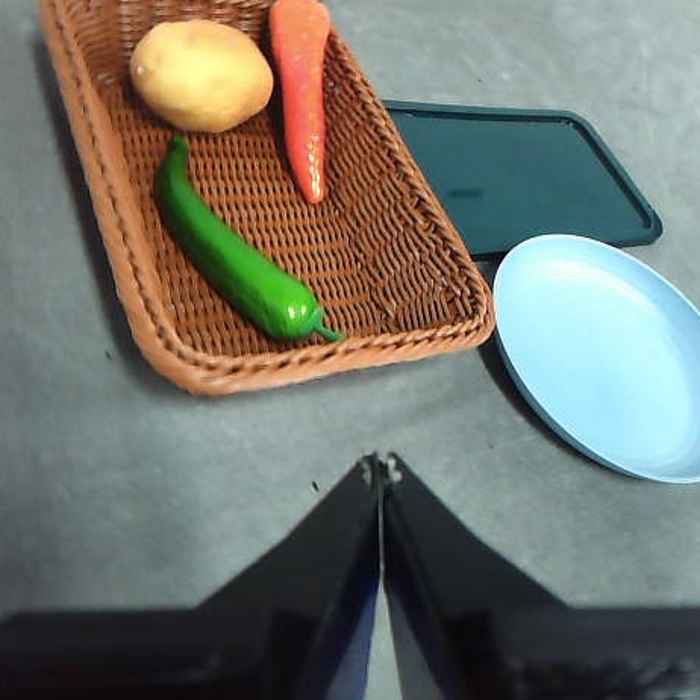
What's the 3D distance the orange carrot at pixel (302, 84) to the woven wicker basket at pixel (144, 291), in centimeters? 20.8 cm or so.
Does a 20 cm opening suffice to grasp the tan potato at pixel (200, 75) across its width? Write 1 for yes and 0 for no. 1
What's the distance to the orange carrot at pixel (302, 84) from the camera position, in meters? I'd say 0.445 m.
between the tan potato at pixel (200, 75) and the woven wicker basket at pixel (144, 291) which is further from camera Farther: the tan potato
